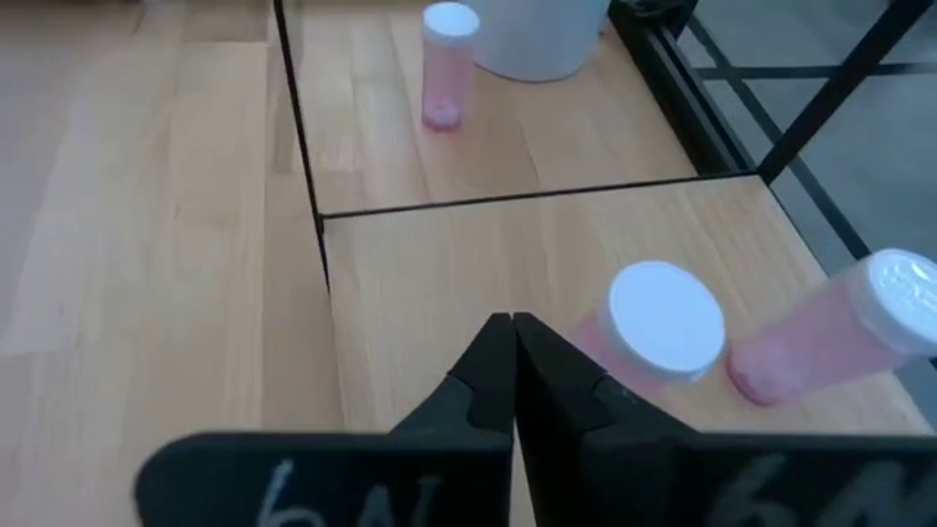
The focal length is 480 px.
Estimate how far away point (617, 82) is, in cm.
31.6
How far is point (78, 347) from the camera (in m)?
0.183
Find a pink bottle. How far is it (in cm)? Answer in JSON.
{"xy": [860, 328], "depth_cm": 12.3}
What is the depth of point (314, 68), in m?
0.287
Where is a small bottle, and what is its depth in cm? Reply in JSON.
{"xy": [441, 101], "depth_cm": 26.5}
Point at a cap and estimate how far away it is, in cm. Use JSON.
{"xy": [447, 34], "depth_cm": 22.6}
